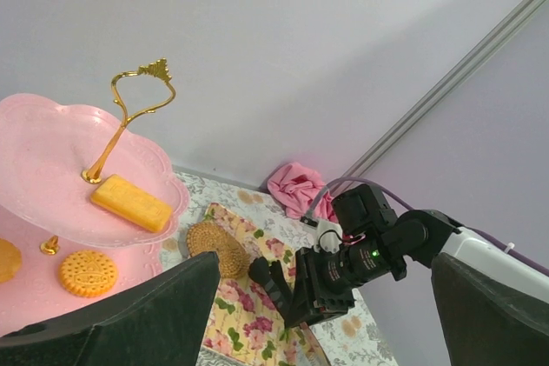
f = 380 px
am i left of the orange biscuit seen at (87, 271)
(yes/no) -> No
Along the approach axis only, how far from the fingertips to the orange biscuit seen at (87, 271) (centimeters)? Round it. Say it as you would aloud. -> Ten centimetres
Looking at the image, does the cake stand seen at (33, 143) sit to the right of the end effector? (yes/no) -> No
